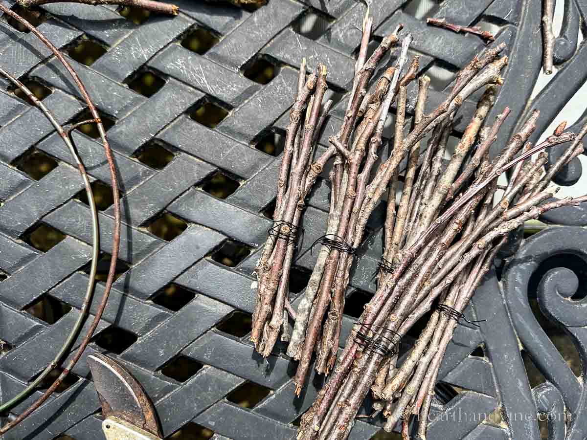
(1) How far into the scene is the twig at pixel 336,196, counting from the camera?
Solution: 37.7 cm
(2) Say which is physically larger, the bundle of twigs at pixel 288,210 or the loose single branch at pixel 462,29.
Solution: The bundle of twigs
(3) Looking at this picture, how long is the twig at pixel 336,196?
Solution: 19.7 cm
